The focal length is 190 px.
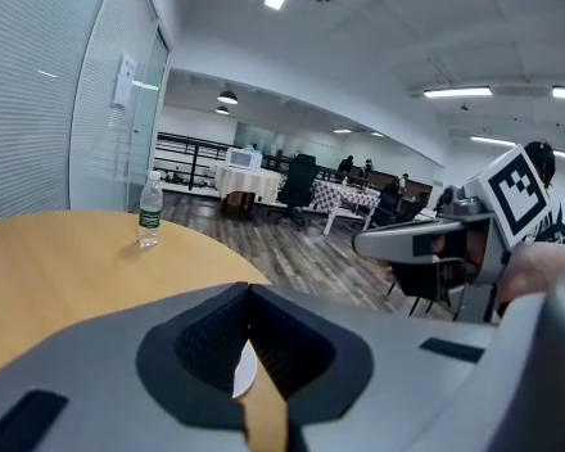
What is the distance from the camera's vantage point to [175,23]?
4.950ft

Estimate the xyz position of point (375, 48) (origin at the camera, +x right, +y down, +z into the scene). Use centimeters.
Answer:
(200.0, -332.9, 273.7)

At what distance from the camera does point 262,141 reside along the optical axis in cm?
464.4

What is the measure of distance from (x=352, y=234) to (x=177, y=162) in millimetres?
3486

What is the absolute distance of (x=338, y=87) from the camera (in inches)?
128.55

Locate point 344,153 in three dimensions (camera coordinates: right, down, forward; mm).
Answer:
(1825, -2012, 5252)

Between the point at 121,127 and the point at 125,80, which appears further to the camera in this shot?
the point at 121,127

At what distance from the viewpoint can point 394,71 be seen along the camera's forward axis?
333.9 centimetres

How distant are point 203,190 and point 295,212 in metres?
1.736

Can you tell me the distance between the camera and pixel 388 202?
3690 mm

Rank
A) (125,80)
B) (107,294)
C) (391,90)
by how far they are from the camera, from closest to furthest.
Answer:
(107,294) < (125,80) < (391,90)

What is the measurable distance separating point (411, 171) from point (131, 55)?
23.839 ft

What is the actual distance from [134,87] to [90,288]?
2.025 meters

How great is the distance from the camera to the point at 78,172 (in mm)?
825

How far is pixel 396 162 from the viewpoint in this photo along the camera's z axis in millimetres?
5512

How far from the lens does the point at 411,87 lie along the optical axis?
12.436 feet

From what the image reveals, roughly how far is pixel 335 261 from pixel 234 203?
5.596 ft

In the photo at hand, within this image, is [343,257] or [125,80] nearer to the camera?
[125,80]

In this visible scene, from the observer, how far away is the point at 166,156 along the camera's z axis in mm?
3081

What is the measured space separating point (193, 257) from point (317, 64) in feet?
13.189

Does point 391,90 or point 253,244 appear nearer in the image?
point 253,244

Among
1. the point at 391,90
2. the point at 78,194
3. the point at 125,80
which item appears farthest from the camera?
the point at 391,90

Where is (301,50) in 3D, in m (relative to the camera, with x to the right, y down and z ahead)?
(0.469, -3.128, 2.688)
